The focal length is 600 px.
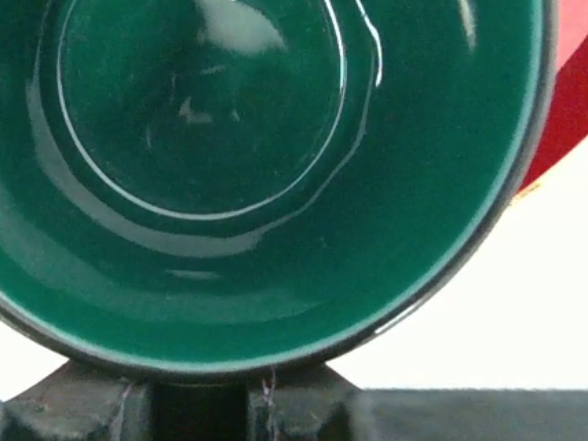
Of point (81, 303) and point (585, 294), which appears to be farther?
point (585, 294)

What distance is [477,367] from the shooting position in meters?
0.21

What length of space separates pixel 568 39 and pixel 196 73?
11.6cm

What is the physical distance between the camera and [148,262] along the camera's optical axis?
114 mm

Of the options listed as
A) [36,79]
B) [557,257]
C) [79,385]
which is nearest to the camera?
[79,385]

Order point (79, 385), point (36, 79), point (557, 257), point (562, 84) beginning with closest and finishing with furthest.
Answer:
point (79, 385), point (36, 79), point (562, 84), point (557, 257)

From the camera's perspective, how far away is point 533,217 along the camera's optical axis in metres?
0.20

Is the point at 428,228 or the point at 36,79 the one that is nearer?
the point at 428,228

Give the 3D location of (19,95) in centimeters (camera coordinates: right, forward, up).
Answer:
(-5.3, 11.0, 2.4)

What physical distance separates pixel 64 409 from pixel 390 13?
8.9 cm

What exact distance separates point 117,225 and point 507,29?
0.08 m

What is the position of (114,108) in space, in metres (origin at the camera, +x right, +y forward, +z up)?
(-0.039, 0.126, 0.025)

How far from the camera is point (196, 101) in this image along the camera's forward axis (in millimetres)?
131

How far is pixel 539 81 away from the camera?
0.292 feet

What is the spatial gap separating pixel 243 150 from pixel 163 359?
0.06 m

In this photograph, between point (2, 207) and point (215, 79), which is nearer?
point (2, 207)

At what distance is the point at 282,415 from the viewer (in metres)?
0.07

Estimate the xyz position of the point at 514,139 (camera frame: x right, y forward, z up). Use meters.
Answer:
(0.030, 0.089, 0.011)

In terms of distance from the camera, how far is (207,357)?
0.09m

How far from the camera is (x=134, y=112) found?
0.13 m

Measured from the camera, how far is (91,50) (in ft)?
0.40

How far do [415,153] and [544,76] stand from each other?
25mm

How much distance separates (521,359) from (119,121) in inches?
6.10
